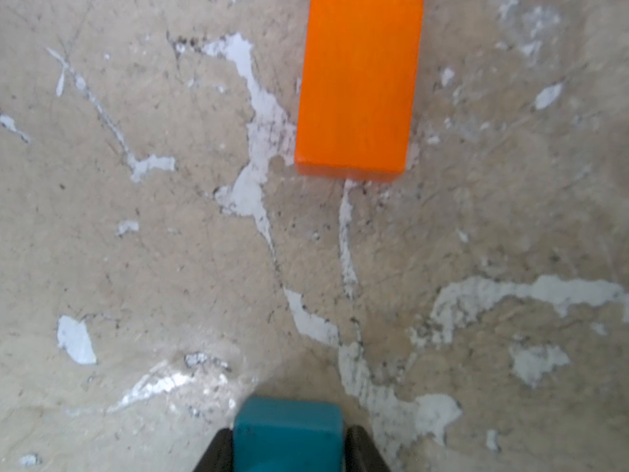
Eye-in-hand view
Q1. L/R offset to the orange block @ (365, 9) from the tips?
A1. right 1.9 centimeters

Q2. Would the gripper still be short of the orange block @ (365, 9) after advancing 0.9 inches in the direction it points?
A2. yes

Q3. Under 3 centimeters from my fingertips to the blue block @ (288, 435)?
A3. yes

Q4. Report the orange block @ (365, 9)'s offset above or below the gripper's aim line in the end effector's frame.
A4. up 10.5 centimeters

